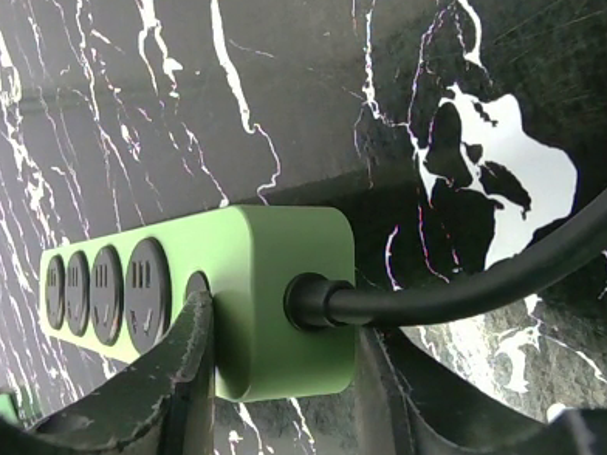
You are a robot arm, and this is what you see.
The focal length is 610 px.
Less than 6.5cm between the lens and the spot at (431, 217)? Nope
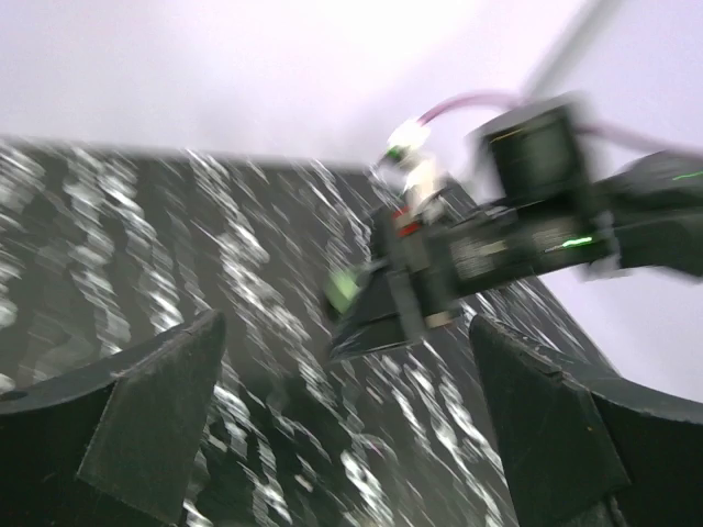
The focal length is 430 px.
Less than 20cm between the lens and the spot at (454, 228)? Nope
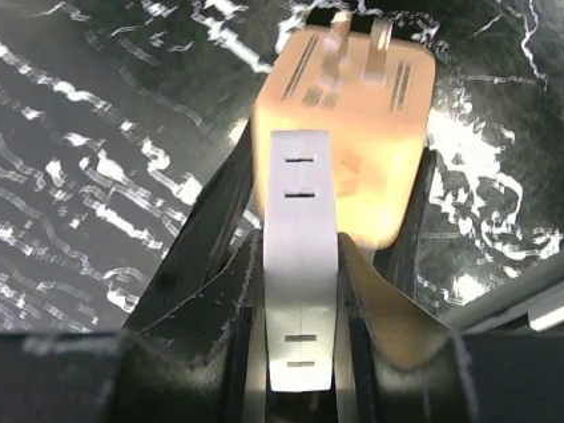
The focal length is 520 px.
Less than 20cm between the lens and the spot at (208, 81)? Nope
